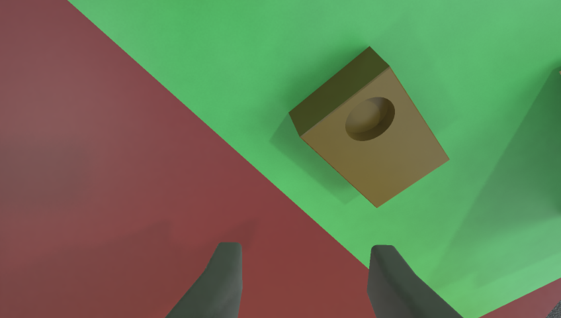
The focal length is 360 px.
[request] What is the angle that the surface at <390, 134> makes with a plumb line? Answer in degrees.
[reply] About 90°
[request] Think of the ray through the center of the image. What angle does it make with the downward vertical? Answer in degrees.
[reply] About 43°
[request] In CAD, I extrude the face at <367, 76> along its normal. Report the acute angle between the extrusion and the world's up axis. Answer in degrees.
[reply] About 90°
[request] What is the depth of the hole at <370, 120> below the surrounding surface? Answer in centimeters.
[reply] About 0.6 cm
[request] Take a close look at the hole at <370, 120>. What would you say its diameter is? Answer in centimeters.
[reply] About 2.3 cm
